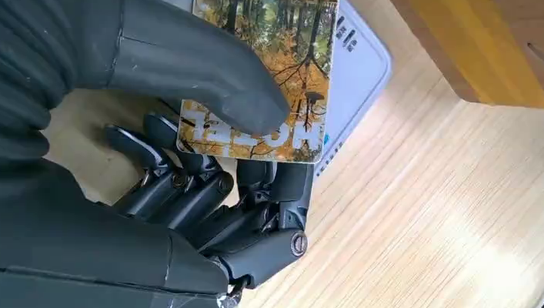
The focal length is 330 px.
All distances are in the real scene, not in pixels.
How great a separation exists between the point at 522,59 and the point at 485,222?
6.31 inches

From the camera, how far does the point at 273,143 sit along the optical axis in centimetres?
12.1

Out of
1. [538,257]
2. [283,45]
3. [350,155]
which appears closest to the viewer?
[283,45]

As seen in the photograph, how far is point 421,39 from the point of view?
0.20 meters

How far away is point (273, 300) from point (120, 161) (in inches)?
4.94

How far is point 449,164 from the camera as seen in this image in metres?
0.24

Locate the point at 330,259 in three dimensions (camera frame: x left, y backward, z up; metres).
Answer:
(-0.039, -0.219, -0.070)

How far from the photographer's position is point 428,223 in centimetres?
24.5

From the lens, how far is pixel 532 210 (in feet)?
0.94

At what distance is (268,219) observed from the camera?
131 millimetres

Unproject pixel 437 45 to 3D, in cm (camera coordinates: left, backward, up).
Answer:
(-9.8, -19.7, 6.4)

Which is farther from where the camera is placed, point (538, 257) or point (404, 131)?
point (538, 257)

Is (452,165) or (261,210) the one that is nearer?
(261,210)

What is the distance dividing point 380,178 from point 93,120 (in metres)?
0.17

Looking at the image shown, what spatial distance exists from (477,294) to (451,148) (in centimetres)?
15.1

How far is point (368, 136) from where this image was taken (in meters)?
0.21

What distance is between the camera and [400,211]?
23.2 centimetres

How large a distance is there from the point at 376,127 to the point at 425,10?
0.228 ft

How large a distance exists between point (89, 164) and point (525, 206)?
33.6 centimetres

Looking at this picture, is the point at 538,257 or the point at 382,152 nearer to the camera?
the point at 382,152

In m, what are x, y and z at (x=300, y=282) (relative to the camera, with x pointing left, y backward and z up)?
(-0.019, -0.214, -0.084)

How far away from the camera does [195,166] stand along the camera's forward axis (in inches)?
5.64

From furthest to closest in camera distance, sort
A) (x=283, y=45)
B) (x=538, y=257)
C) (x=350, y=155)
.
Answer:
(x=538, y=257) → (x=350, y=155) → (x=283, y=45)
